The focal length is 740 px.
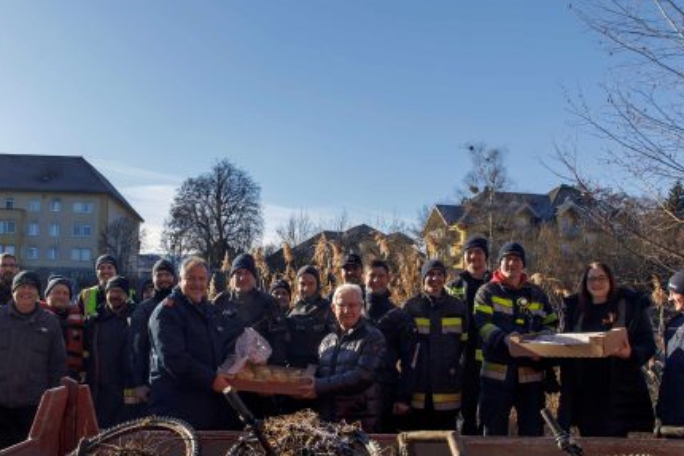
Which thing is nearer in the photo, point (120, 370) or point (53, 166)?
point (120, 370)

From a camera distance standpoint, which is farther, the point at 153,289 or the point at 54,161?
the point at 54,161

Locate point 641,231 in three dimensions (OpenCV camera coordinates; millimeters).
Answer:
(2681, 45, 7017)

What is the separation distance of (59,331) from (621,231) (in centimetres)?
505

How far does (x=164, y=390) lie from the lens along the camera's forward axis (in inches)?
204

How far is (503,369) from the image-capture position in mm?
5572

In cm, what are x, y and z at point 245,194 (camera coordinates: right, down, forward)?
(-631, -216, 4807)

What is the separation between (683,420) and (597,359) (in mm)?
717

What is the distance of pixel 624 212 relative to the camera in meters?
7.05

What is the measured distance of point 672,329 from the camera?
5.22m

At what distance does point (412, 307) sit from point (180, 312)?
1.80 m

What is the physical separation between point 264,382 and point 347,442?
61.9 inches

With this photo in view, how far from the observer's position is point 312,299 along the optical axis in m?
6.09

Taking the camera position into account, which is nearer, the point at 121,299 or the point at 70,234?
the point at 121,299

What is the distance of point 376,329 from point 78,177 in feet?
210

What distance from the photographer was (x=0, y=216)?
6250cm

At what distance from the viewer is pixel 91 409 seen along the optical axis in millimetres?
4282

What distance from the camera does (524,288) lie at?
5.82 m

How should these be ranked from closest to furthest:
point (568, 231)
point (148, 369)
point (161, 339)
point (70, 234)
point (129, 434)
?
point (129, 434) → point (161, 339) → point (148, 369) → point (568, 231) → point (70, 234)

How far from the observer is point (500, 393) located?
18.3 feet

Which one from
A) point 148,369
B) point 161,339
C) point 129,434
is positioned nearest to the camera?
point 129,434

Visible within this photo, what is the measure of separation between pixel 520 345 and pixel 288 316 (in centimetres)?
187

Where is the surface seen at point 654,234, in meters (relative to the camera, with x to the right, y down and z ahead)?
(2.79, 0.07, 7.02)
